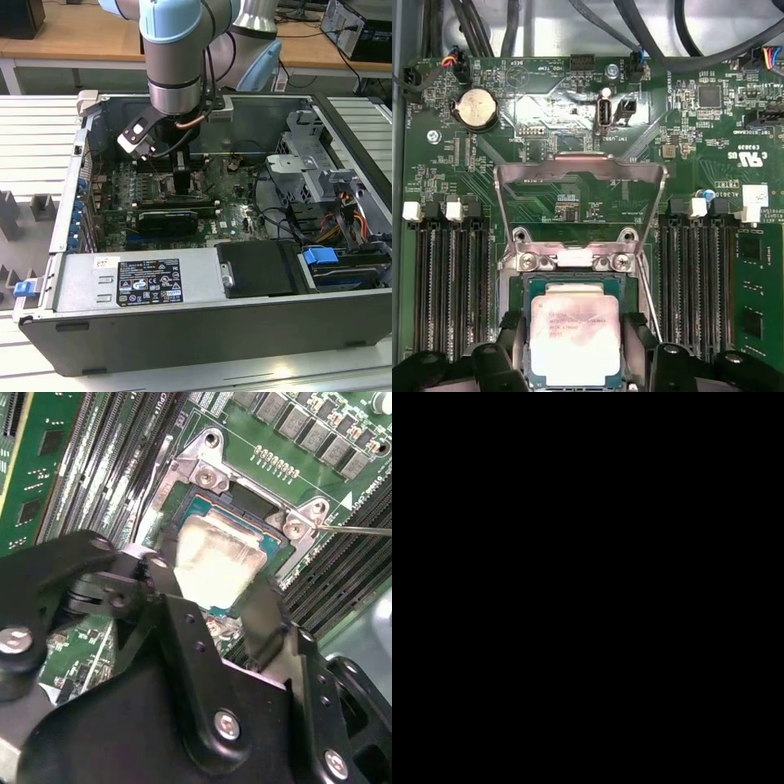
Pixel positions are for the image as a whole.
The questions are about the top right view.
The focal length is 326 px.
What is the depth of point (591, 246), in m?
0.162
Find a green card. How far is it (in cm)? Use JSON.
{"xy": [756, 302], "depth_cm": 14.3}
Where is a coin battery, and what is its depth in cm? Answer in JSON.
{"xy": [476, 109], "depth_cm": 16.5}
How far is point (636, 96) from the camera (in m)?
0.172
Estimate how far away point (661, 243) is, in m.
0.164
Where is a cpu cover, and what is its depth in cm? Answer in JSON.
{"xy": [577, 168], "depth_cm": 16.7}
